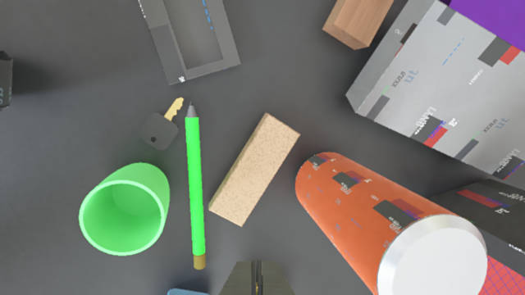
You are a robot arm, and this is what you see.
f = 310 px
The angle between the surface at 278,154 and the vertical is 90°.
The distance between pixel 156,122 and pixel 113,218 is 7.3 cm.
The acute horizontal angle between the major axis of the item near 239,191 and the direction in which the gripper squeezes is 57°.
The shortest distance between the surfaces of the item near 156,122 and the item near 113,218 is 1.3 cm.
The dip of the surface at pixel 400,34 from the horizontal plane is 90°.
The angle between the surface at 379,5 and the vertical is 90°.
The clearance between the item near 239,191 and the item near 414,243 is 1.8 cm.
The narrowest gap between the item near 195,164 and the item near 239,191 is 0.5 cm.
